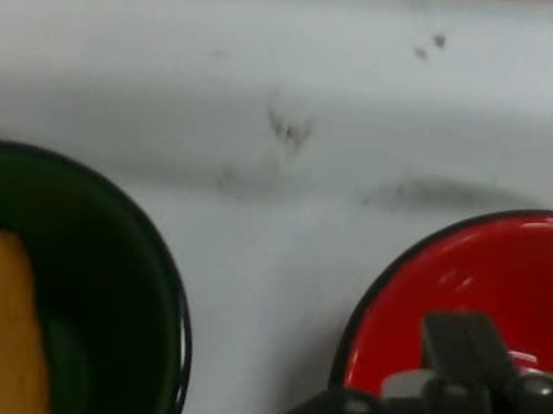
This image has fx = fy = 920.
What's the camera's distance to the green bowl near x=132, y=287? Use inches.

13.4in.

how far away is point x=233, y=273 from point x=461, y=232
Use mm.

Close to 104mm.

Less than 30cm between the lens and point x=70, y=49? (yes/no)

no

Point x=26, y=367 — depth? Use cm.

Around 33.5cm.

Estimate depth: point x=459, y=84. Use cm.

42.5cm or so.

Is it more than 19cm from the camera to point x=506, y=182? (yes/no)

yes

